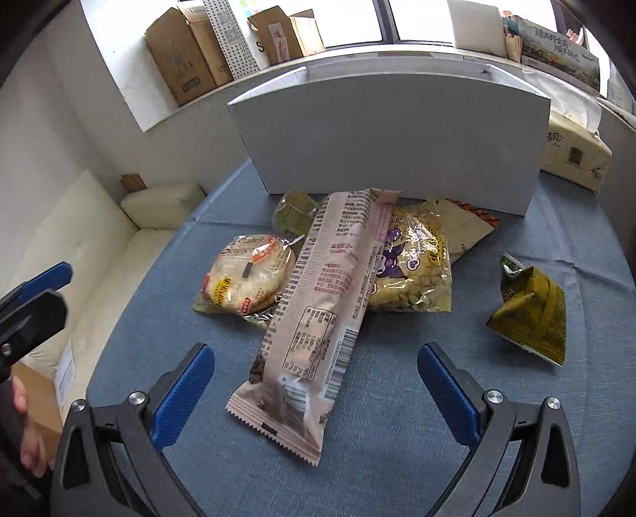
i need the depth for the spot at x=128, y=157
Report lengths in centimetres. Roughly is fine. Number only.
73
i need the depth for the spot at x=166, y=90
Report lengths in centimetres. Roughly is fine. Number only.
59
i need the depth for the spot at x=430, y=111
Report lengths in centimetres. Roughly is fine. Number only.
14
i need the depth for the spot at x=210, y=288
Report lengths in centimetres. Roughly is fine. Number only.
19
i need the depth for the spot at x=463, y=170
Report lengths in centimetres. Roughly is fine. Number only.
16
i need the depth for the spot at x=163, y=366
Report lengths in centimetres. Roughly is fine. Number only.
17
